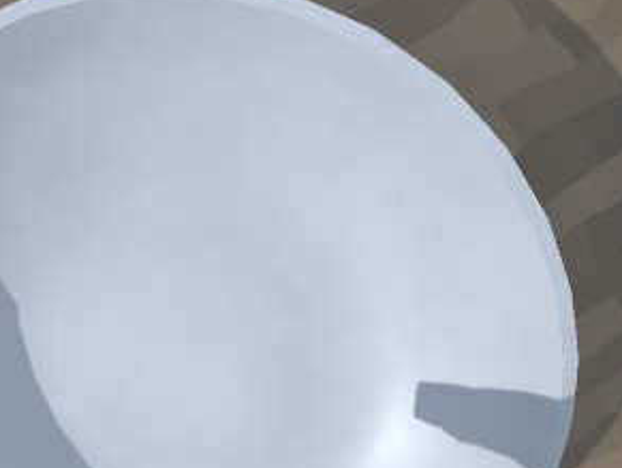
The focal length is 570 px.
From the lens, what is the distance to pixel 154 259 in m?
0.12

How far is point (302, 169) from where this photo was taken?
0.373ft

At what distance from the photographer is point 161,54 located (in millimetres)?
95

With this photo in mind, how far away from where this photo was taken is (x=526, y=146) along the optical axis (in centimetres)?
12.5

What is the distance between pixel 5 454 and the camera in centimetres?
12.4

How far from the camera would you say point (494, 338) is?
10.9 centimetres
